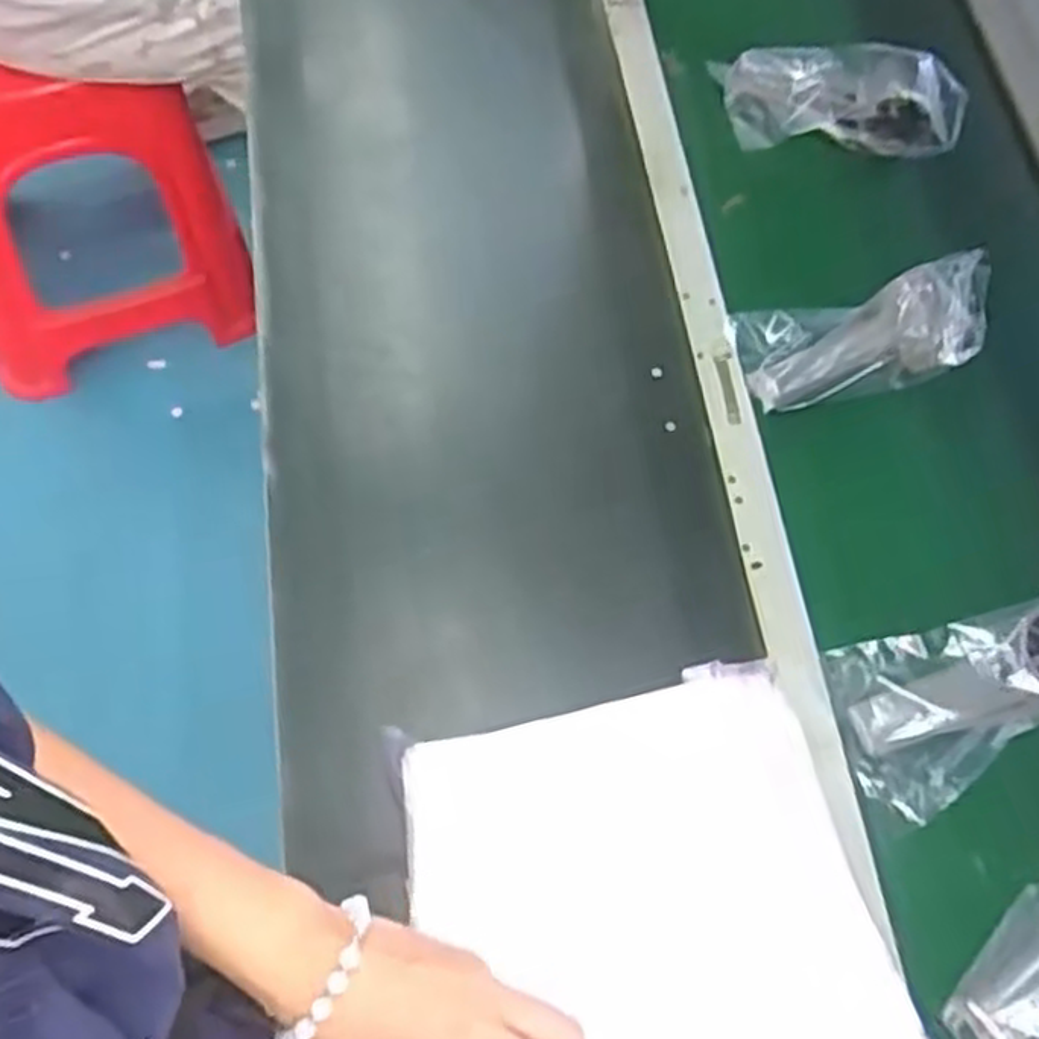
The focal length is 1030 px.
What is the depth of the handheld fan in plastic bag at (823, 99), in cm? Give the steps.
Edge pixels: (713, 78), (966, 90)
True span ≈ 20.2 cm
Span in the image = √((966 − 713)² + (90 − 78)²) = 253 px
Depth = focal length × true span / span in the image = 1030 × 20.2 / 253 = 82.2 cm
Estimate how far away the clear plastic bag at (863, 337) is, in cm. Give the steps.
Edge pixels: (743, 372), (987, 304)
True span ≈ 17.8 cm
Span in the image = √((987 − 743)² + (372 − 304)²) = 253 px
Depth = focal length × true span / span in the image = 1030 × 17.8 / 253 = 72.5 cm
